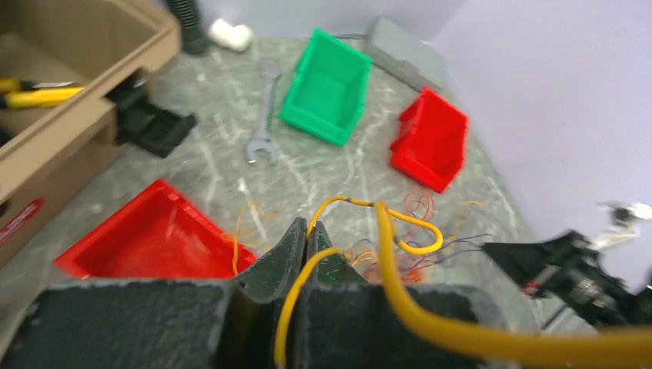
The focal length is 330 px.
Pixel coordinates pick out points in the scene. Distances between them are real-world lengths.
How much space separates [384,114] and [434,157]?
0.449ft

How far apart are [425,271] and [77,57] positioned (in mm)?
581

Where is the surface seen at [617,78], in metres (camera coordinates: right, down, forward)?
(0.537, -0.198, 0.604)

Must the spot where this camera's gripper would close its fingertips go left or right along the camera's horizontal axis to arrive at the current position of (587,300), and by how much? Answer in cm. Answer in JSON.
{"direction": "right", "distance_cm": 31.5}

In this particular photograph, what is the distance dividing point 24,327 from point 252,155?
48.1 cm

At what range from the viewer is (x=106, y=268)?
1.181 feet

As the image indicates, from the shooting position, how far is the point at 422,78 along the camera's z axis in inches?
29.17

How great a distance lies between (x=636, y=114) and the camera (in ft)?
1.95

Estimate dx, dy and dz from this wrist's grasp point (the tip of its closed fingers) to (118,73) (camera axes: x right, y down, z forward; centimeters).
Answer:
(-17.1, -11.5, 13.3)

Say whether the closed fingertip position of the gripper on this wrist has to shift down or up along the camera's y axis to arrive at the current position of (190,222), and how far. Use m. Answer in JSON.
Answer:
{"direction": "down", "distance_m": 0.023}

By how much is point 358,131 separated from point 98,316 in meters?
0.62

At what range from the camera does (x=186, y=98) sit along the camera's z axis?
0.50m

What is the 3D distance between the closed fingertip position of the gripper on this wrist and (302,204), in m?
0.36

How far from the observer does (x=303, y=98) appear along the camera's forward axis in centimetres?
59.8

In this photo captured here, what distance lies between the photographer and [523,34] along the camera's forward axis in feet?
2.33

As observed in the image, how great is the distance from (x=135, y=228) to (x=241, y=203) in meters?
0.14

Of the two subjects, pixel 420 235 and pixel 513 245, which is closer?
pixel 513 245

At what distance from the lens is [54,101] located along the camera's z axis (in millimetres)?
397

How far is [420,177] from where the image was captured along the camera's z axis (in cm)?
60.8

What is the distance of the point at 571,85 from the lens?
2.170 feet

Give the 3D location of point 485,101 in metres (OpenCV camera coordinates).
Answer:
(0.394, -0.208, 0.811)

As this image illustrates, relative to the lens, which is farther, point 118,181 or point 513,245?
point 513,245

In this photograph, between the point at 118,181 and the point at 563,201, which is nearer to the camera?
the point at 118,181

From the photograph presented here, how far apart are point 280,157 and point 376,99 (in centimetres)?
28.0

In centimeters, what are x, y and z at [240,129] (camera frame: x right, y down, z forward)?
(-13.3, -8.9, 51.9)

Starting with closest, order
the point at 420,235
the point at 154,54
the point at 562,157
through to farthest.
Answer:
the point at 154,54, the point at 420,235, the point at 562,157

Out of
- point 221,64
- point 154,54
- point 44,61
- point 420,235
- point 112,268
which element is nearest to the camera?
point 154,54
